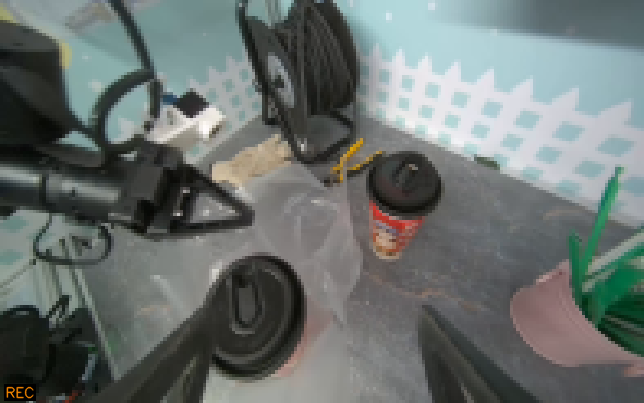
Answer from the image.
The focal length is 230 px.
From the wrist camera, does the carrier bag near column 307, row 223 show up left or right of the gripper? left
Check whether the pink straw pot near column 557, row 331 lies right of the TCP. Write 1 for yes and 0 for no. 1
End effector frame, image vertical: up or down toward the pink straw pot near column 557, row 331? down
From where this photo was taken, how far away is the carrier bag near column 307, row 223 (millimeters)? 461
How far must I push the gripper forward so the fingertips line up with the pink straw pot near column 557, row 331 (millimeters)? 109
